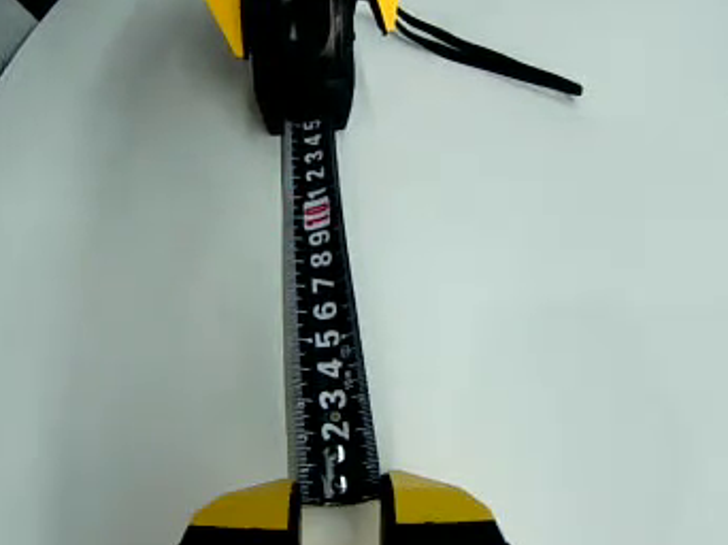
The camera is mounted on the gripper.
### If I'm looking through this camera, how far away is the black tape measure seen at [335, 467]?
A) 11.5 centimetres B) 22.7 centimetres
A

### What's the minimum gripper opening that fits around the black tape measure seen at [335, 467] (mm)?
22 millimetres.

